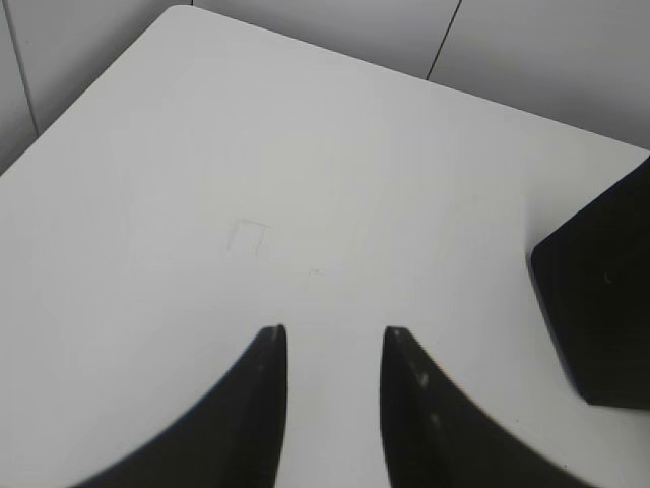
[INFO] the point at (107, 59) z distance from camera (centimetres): 57
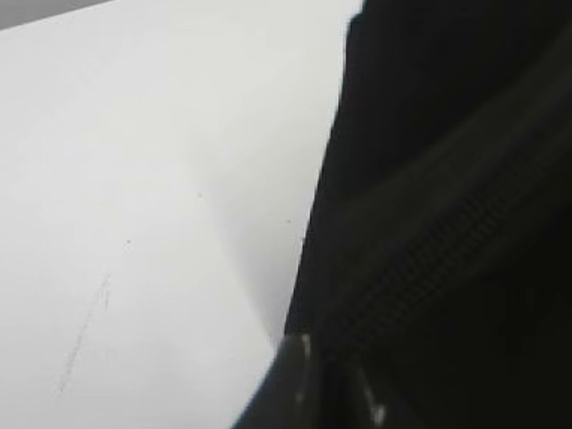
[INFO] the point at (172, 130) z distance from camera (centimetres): 40
